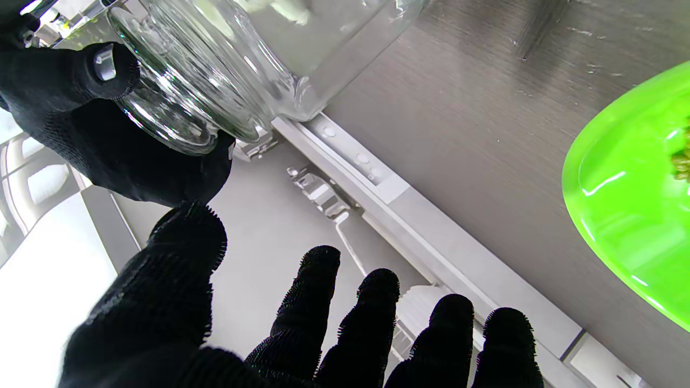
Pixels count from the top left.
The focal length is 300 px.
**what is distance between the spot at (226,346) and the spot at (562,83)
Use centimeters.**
Approx. 49.2 centimetres

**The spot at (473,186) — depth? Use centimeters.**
Approx. 34.7 centimetres

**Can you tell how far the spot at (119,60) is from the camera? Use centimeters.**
Approx. 13.4 centimetres

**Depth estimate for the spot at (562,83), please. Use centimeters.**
Approx. 16.8 centimetres

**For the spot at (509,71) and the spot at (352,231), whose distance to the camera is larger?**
The spot at (352,231)

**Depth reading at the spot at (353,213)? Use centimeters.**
Approx. 51.5 centimetres

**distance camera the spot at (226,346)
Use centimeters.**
Approx. 44.2 centimetres

